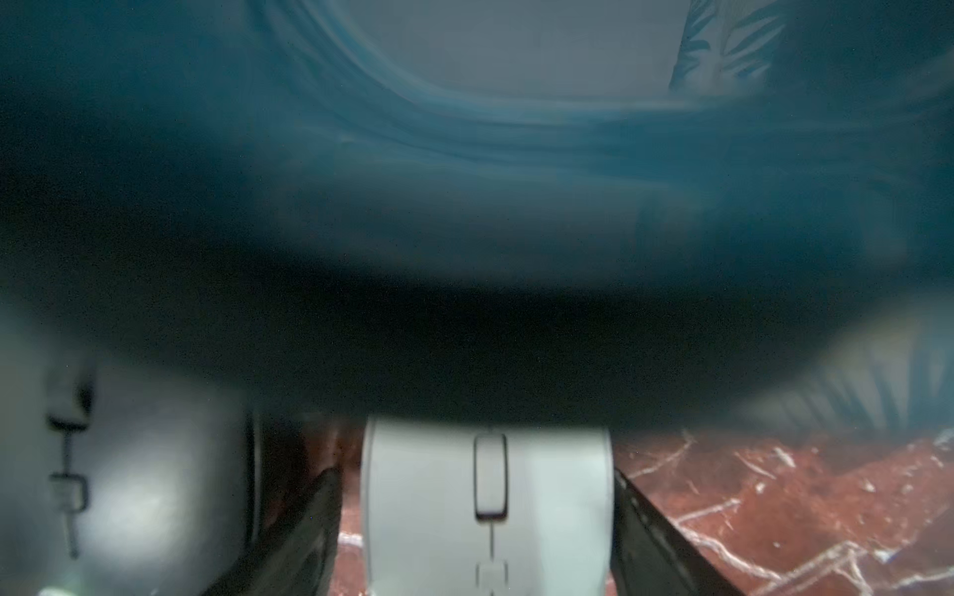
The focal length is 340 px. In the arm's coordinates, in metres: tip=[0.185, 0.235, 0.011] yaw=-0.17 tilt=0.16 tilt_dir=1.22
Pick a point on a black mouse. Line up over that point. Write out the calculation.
Black mouse: pixel (154, 490)
Where the gripper would land: (472, 485)
Gap right in the picture ≈ -0.061 m
Gap up in the picture ≈ 0.024 m
Picture right, in the arm's axes = (cos(yaw), sin(yaw)) = (cos(-0.17), sin(-0.17)) = (0.986, -0.169)
Picture up, in the arm's axes = (-sin(yaw), cos(yaw)) = (0.169, 0.986)
Move = gap right × picture right + gap up × picture up = -0.061 × (0.986, -0.169) + 0.024 × (0.169, 0.986) = (-0.056, 0.034) m
Goal = tip + move = (0.185, 0.235) + (-0.056, 0.034) = (0.129, 0.269) m
Length of the move = √((-0.056)² + 0.034²) = 0.066 m
Lined up before the move (within 0.02 m)? 0.066 ≥ 0.02, so no
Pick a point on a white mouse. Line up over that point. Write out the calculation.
White mouse: pixel (485, 505)
Where the gripper would land: (472, 485)
Gap right in the picture ≈ 0.002 m
Gap up in the picture ≈ 0.018 m (as if seen from straight overhead; perspective puts the point's pixel below the landing spot)
Picture right, in the arm's axes = (cos(yaw), sin(yaw)) = (cos(-0.17), sin(-0.17)) = (0.986, -0.169)
Picture up, in the arm's axes = (-sin(yaw), cos(yaw)) = (0.169, 0.986)
Move = gap right × picture right + gap up × picture up = 0.002 × (0.986, -0.169) + 0.018 × (0.169, 0.986) = (0.005, 0.017) m
Goal = tip + move = (0.185, 0.235) + (0.005, 0.017) = (0.190, 0.252) m
Length of the move = √(0.005² + 0.017²) = 0.018 m
Lined up before the move (within 0.02 m)? 0.018 < 0.02, so yes
